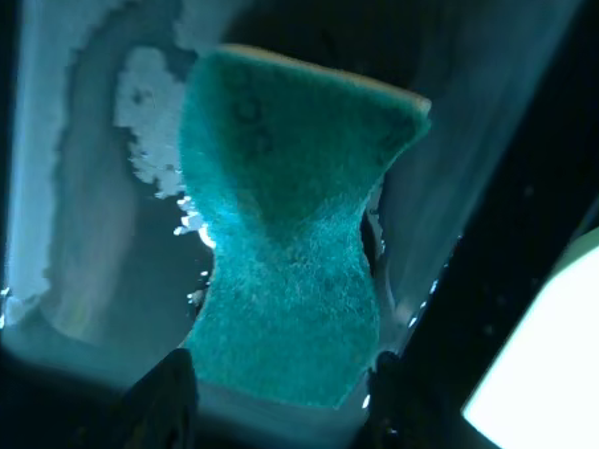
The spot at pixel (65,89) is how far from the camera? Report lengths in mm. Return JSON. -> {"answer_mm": 145}
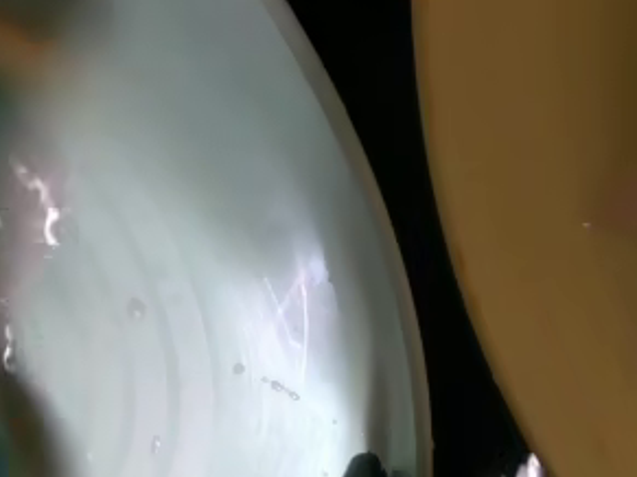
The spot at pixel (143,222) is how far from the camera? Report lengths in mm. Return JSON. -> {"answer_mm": 101}
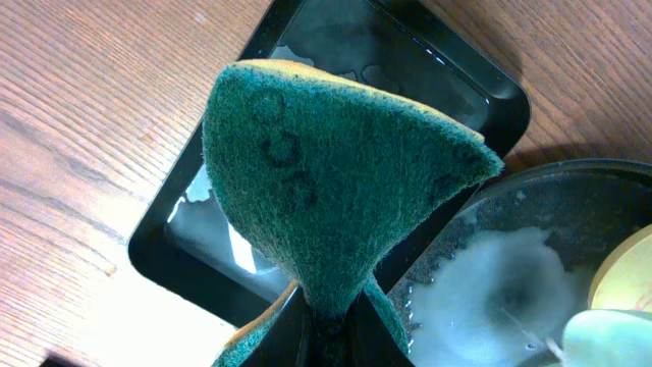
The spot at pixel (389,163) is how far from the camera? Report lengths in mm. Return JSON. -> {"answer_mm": 70}
